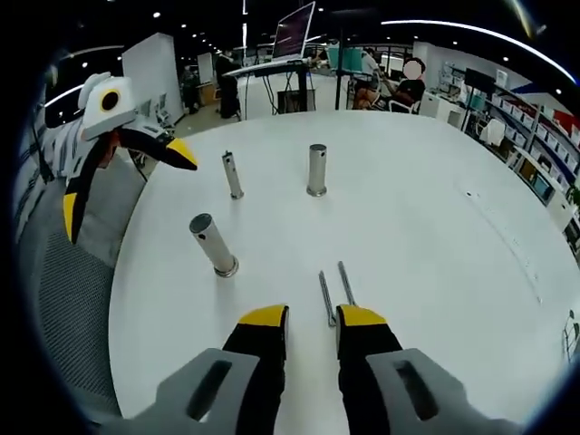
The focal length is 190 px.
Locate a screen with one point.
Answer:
(294,31)

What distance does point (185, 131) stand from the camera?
267.3 cm

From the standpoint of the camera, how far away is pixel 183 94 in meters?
3.148

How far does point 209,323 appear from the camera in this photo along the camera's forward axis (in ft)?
0.433

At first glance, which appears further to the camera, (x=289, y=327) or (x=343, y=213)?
(x=343, y=213)

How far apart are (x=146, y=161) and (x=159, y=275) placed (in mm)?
3019

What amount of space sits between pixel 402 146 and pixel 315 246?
1.114ft

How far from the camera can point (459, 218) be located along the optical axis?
0.213m

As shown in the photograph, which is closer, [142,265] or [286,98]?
[142,265]

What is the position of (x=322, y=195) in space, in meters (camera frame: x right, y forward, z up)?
(0.025, 0.242, 0.034)

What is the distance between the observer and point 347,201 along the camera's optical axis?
23.5 cm

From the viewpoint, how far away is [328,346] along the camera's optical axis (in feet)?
0.403

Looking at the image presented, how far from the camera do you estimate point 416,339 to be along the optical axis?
0.387 ft

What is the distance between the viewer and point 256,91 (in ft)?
5.260

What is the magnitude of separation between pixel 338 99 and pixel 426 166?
5.344ft

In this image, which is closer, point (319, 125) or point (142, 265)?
point (142, 265)

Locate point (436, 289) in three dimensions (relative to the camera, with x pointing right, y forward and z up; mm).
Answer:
(133, 147, -67)

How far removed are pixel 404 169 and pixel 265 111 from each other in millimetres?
1873
